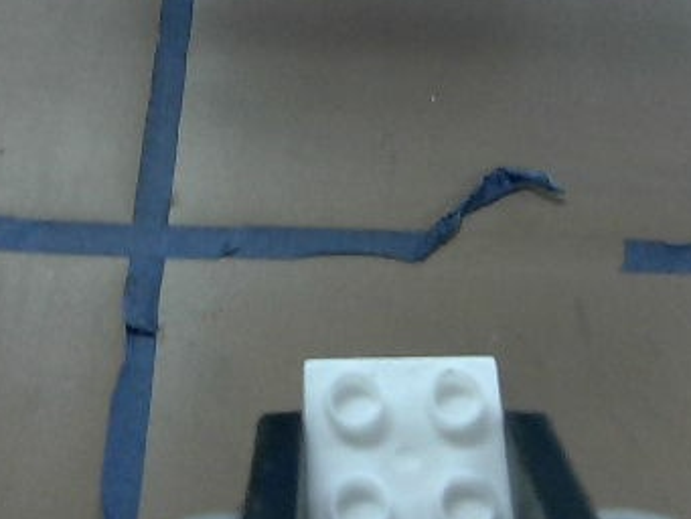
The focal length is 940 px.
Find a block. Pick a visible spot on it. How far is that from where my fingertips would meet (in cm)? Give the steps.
Where the fingertips would meet: pixel (403, 473), depth: about 16.0 cm
Block: pixel (404, 438), depth: about 14.4 cm
Ahead = object depth - fingertip depth = 14.4 - 16.0 = -1.6 cm
Right of the fingertips: about -0.1 cm
Down from the fingertips: about -1.1 cm
Total distance = sqrt(ahead^2 + right^2 + down^2) = sqrt((-1.6)^2 + (-0.1)^2 + (-1.1)^2) = 1.9 cm
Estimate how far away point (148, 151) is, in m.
0.299
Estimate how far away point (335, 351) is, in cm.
26.8
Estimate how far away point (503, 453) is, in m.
0.141
